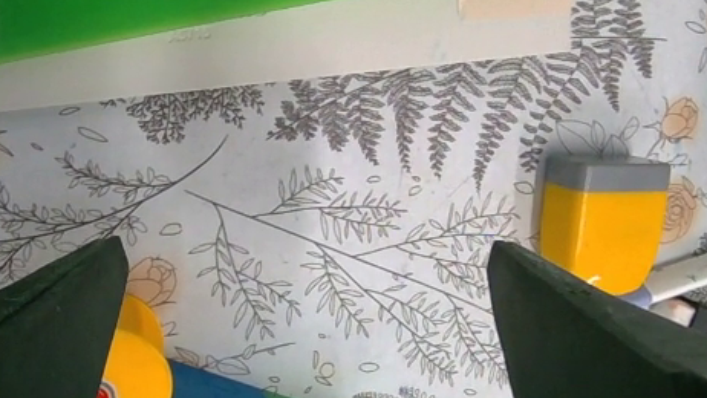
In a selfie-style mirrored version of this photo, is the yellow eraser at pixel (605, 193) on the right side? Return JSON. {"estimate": "no"}
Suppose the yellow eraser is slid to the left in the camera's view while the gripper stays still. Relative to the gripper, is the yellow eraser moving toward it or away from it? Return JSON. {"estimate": "toward it"}
